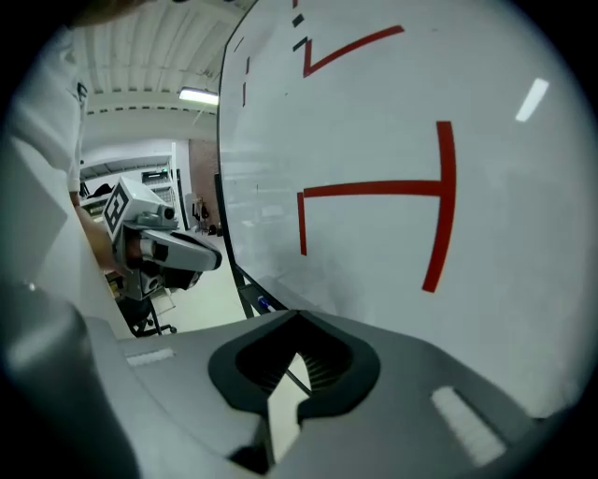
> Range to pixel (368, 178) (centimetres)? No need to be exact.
10 cm
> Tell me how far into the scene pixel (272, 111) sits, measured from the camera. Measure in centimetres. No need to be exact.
16 cm
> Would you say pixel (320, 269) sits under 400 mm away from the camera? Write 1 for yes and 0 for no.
1
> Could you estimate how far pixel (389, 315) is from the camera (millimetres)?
114 mm
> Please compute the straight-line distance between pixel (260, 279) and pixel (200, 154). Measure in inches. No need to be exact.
205 in
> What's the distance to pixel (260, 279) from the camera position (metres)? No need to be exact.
0.33 m
